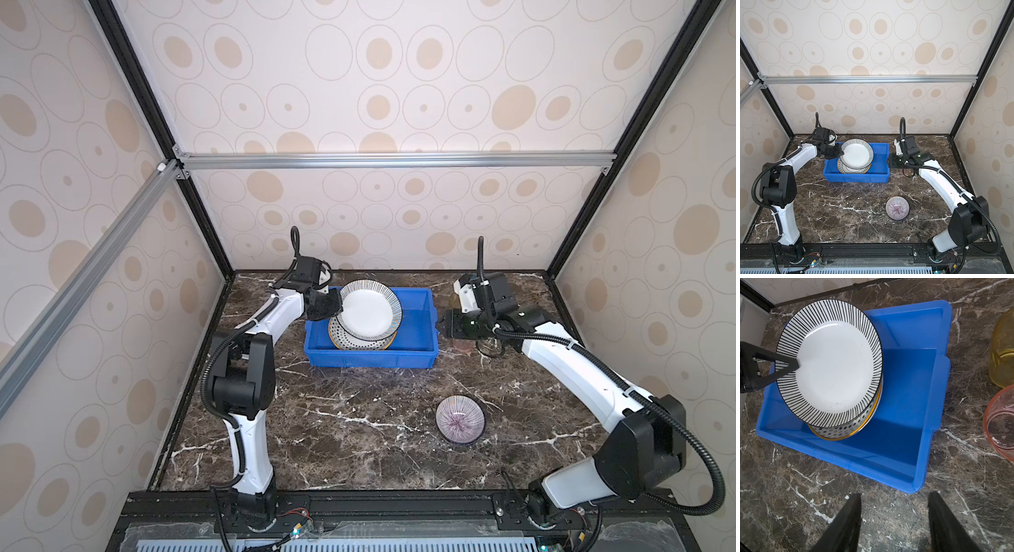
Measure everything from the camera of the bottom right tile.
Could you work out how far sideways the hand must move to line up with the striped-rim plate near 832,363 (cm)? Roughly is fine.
I'd say 12 centimetres to the left.
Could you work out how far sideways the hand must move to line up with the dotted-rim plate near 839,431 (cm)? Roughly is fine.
I'd say 10 centimetres to the left.
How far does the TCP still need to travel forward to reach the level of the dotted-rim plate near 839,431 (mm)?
Looks like 190 millimetres.
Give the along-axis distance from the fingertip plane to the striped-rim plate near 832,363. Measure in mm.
I'd say 241 millimetres.
